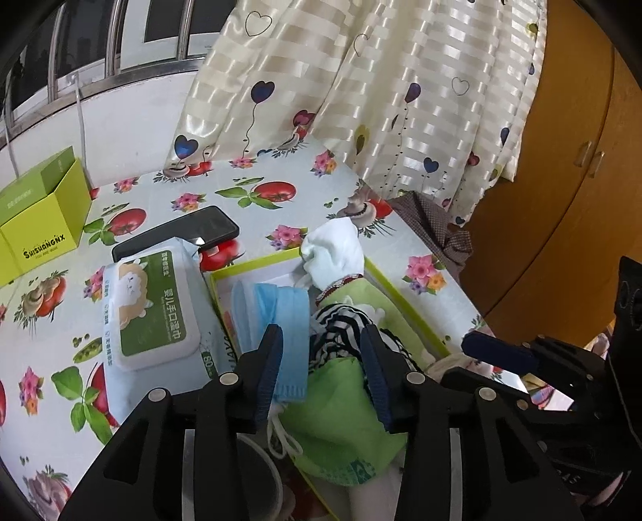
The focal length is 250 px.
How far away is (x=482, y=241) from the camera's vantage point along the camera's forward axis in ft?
2.577

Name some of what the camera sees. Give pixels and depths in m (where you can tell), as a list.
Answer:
- black-and-white striped cloth (341, 333): 0.184 m
- bench (257, 176): 0.416 m
- shallow lime-edged tray (405, 299)
- black phone (183, 233)
- heart-print curtain (381, 100): 0.418 m
- blue face mask (281, 317): 0.156 m

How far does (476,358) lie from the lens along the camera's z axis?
0.446 feet

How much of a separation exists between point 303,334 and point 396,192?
67.5 centimetres

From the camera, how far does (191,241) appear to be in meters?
0.263

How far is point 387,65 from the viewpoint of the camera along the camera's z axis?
36.6cm

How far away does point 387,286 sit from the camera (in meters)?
0.238

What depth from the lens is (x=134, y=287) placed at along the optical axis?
0.139m

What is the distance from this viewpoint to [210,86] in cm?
30.3

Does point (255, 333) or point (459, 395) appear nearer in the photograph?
point (459, 395)

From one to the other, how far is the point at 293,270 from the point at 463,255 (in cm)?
47.3

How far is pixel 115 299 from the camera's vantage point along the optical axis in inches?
5.13

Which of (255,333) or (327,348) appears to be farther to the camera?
(327,348)

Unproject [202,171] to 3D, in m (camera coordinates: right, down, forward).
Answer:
(-0.222, -0.187, 0.408)

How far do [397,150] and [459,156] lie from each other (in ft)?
0.629

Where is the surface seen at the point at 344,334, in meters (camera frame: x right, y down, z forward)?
(0.019, 0.050, 0.183)

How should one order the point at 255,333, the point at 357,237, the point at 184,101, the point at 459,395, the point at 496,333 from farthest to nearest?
the point at 496,333 → the point at 184,101 → the point at 357,237 → the point at 255,333 → the point at 459,395

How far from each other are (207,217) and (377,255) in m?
0.228
